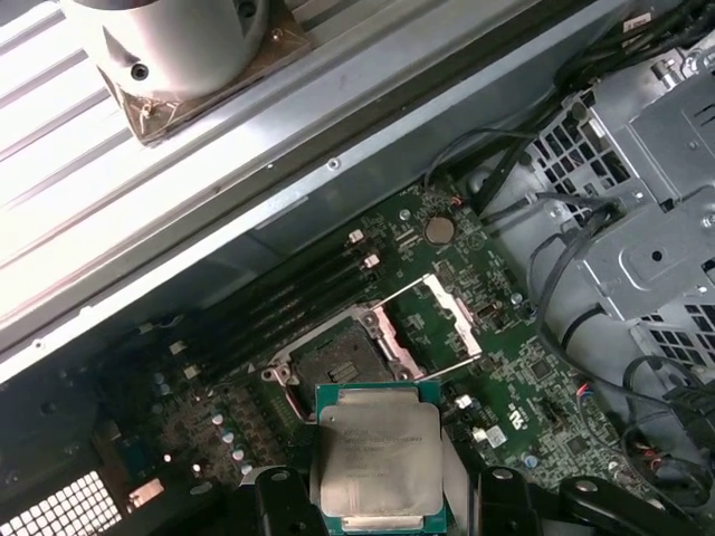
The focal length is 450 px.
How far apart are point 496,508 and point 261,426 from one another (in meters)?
0.242

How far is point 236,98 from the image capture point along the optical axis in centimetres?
35.9

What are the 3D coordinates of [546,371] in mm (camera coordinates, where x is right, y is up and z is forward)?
(137, -70, 315)

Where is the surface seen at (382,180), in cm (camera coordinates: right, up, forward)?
(1.7, 5.8, 27.7)

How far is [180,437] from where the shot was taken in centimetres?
31.7

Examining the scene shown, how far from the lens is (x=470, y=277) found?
1.054 feet

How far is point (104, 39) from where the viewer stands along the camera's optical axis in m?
0.301

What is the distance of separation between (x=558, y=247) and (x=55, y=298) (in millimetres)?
319

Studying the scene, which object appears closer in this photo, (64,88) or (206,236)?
(206,236)

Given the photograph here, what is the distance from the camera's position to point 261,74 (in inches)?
13.95

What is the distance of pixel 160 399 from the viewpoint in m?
0.320

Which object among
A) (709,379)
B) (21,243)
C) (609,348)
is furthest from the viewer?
(21,243)

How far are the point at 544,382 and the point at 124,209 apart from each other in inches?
13.74

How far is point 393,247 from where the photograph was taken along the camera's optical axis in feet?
1.065

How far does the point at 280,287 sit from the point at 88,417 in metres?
0.144

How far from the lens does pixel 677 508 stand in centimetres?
30.3

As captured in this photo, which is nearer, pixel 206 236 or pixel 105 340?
pixel 206 236
